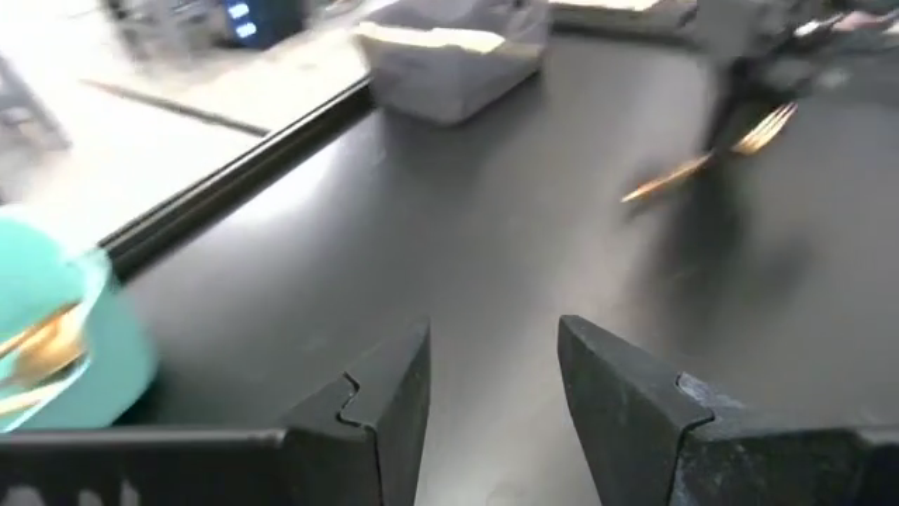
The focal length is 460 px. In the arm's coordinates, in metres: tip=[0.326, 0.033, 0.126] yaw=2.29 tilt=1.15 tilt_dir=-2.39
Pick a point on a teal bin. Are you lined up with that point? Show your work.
Teal bin: pixel (54, 274)
Spot straight below the gripper: below the picture
Error right in the picture: about -0.281 m
Error up in the picture: about 0.138 m
Picture right, in the arm's axes = (cos(yaw), sin(yaw)) = (cos(2.29), sin(2.29)) = (-0.659, 0.752)
Picture up, in the arm's axes = (-sin(yaw), cos(yaw)) = (-0.752, -0.659)
Move = error right * picture right + error up * picture up = -0.281 * (-0.659, 0.752) + 0.138 * (-0.752, -0.659) = (0.081, -0.302) m
Target = tip + move = (0.326, 0.033) + (0.081, -0.302) = (0.407, -0.269) m
Distance to move = sqrt(0.081^2 + (-0.302)^2) = 0.313 m
Lined up (within 0.02 m)? 0.313 >= 0.02, so no
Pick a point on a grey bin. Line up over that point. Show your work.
Grey bin: pixel (438, 83)
Spot straight below the gripper: below the picture
Error right in the picture: about -0.032 m
Error up in the picture: about 0.356 m
Picture right, in the arm's axes = (cos(yaw), sin(yaw)) = (cos(2.29), sin(2.29)) = (-0.659, 0.752)
Picture up, in the arm's axes = (-sin(yaw), cos(yaw)) = (-0.752, -0.659)
Move = error right * picture right + error up * picture up = -0.032 * (-0.659, 0.752) + 0.356 * (-0.752, -0.659) = (-0.247, -0.259) m
Target = tip + move = (0.326, 0.033) + (-0.247, -0.259) = (0.079, -0.226) m
Distance to move = sqrt((-0.247)^2 + (-0.259)^2) = 0.358 m
Lined up before moving (within 0.02 m)? 0.358 >= 0.02, so no
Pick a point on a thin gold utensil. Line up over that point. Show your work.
Thin gold utensil: pixel (684, 169)
Spot straight below the gripper: below the picture
Error right in the picture: about 0.168 m
Error up in the picture: about 0.251 m
Picture right, in the arm's axes = (cos(yaw), sin(yaw)) = (cos(2.29), sin(2.29)) = (-0.659, 0.752)
Picture up, in the arm's axes = (-sin(yaw), cos(yaw)) = (-0.752, -0.659)
Move = error right * picture right + error up * picture up = 0.168 * (-0.659, 0.752) + 0.251 * (-0.752, -0.659) = (-0.299, -0.039) m
Target = tip + move = (0.326, 0.033) + (-0.299, -0.039) = (0.027, -0.006) m
Distance to move = sqrt((-0.299)^2 + (-0.039)^2) = 0.302 m
Lined up before moving (within 0.02 m)? 0.302 >= 0.02, so no
